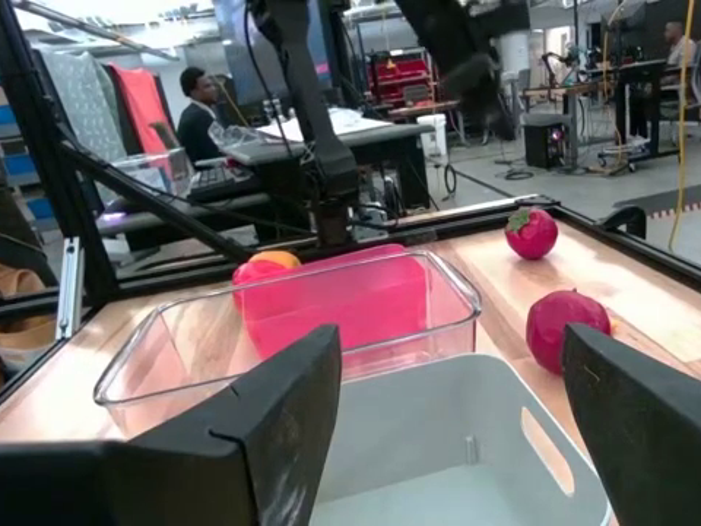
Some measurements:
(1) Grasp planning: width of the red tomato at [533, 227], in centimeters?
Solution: It's about 6.5 cm across.
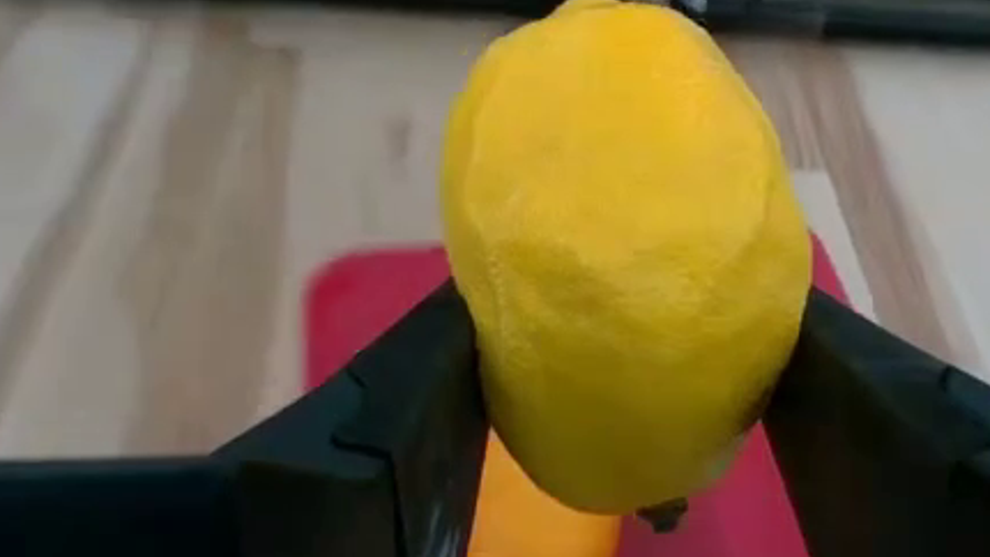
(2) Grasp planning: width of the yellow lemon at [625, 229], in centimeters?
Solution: It's about 3.9 cm across.
